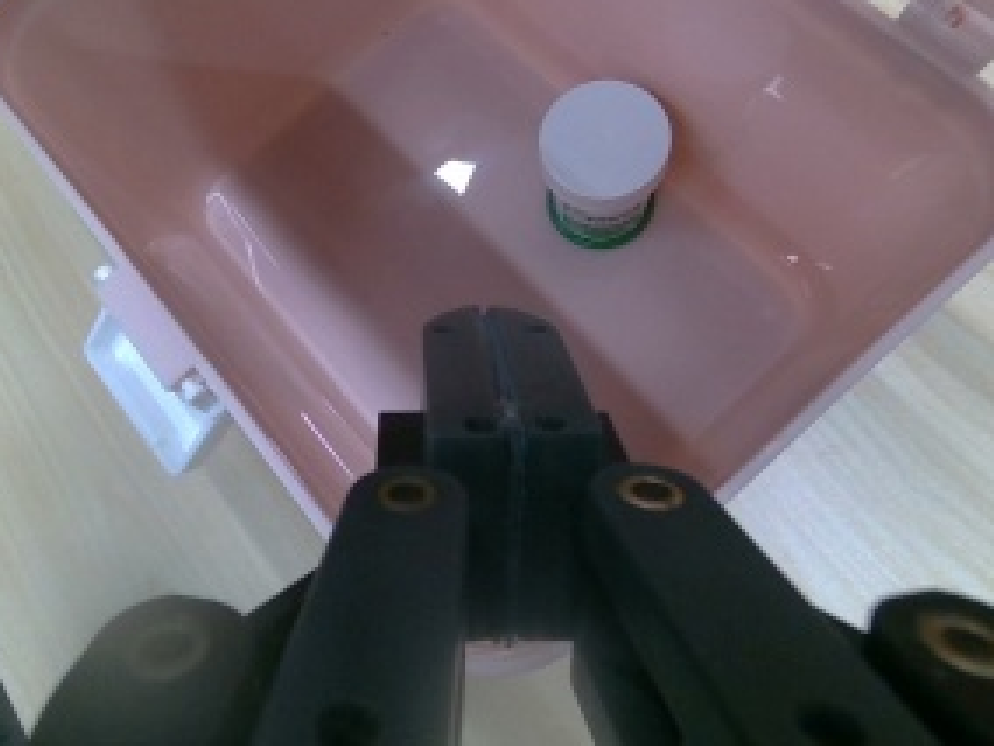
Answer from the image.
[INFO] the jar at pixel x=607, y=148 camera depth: 23.3 centimetres
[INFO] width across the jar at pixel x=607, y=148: 3.7 centimetres
